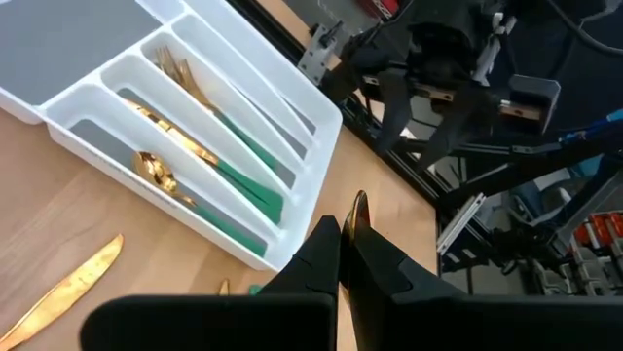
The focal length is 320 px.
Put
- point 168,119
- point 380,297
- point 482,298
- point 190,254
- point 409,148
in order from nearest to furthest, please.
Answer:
1. point 482,298
2. point 380,297
3. point 190,254
4. point 168,119
5. point 409,148

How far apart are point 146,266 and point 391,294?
0.952 ft

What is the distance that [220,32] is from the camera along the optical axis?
1.502ft

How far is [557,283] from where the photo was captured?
2915mm

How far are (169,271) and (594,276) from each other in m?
3.552

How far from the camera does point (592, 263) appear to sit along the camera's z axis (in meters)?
2.712

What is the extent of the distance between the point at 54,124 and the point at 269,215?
9.03 inches

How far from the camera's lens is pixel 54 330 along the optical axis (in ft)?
0.763

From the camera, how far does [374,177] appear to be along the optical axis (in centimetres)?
59.9

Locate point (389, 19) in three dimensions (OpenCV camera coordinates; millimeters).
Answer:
(120, -252, 497)

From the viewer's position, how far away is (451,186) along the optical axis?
0.717 meters

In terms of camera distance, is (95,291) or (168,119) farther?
(168,119)

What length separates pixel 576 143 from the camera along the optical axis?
535mm

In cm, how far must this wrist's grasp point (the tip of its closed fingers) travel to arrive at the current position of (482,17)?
22.0

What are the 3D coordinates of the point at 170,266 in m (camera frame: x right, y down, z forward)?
(-0.138, 0.084, 0.302)

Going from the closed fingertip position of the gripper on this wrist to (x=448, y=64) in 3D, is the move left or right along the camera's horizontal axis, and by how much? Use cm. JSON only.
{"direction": "right", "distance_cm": 10.8}

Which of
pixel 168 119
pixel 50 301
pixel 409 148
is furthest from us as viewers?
pixel 409 148

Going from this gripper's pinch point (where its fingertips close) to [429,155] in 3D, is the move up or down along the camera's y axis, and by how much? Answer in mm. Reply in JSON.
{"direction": "up", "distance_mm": 39}

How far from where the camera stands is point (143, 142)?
1.047 ft

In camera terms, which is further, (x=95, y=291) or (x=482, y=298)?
(x=95, y=291)

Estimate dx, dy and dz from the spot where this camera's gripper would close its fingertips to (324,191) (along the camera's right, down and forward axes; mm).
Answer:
(6, 0, 385)

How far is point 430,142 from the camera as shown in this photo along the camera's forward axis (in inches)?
10.51

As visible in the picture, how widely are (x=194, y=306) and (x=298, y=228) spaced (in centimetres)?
34.3

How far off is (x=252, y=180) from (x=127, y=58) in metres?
0.188

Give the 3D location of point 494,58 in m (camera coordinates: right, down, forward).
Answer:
(0.169, -0.112, 0.292)

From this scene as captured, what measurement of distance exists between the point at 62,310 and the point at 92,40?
274mm

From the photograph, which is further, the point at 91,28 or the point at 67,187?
the point at 91,28
